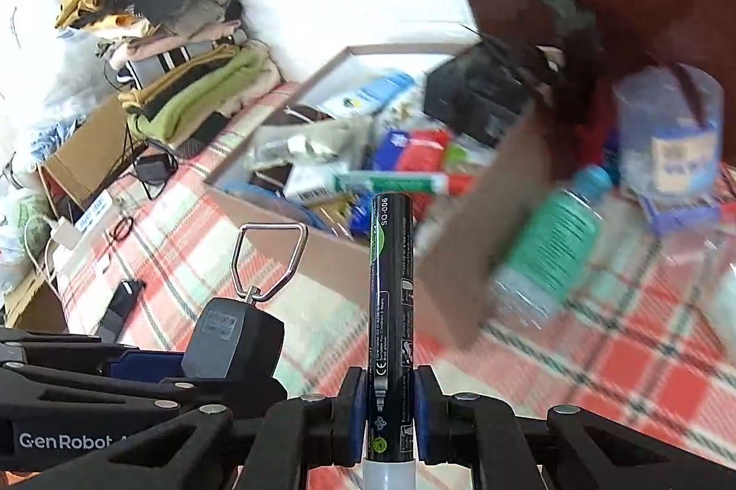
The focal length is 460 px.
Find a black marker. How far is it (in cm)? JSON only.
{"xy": [390, 466], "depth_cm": 12.1}
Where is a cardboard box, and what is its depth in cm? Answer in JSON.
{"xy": [452, 272], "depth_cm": 31.4}
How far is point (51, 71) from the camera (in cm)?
90.0
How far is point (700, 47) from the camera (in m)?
0.281
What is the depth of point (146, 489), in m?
0.055
